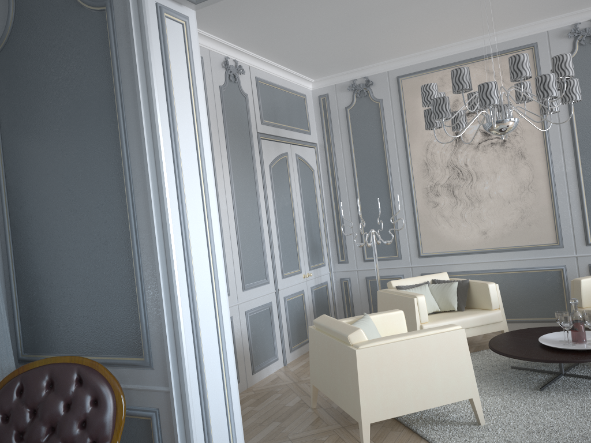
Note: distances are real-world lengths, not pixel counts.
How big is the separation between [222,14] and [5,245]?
84.3 inches

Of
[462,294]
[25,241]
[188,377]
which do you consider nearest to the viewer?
[188,377]

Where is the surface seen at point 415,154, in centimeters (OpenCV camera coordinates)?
(120, -58, 511)

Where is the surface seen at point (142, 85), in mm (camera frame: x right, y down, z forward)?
(-577, -480, 1935)

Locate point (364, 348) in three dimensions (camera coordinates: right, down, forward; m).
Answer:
(0.36, 0.71, 2.66)

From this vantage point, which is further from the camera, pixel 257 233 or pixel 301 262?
pixel 301 262

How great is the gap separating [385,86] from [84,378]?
420 centimetres

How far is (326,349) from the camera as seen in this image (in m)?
3.06

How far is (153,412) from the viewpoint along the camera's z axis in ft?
6.42

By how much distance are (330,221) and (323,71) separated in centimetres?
158

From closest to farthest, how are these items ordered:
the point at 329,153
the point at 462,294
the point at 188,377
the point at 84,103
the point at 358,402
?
the point at 188,377, the point at 84,103, the point at 358,402, the point at 462,294, the point at 329,153

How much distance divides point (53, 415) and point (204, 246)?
81cm

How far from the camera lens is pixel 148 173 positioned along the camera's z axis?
75.5 inches

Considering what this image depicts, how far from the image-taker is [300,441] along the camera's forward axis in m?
2.89

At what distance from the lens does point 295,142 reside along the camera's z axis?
5128 millimetres

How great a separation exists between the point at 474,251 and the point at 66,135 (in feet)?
12.7

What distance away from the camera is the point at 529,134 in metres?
4.62

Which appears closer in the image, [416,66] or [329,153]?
[416,66]

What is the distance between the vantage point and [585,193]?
4.44m

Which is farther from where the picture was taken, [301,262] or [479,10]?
[301,262]

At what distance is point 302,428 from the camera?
10.1ft

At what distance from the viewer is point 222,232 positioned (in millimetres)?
3882

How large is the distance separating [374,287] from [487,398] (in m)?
2.26
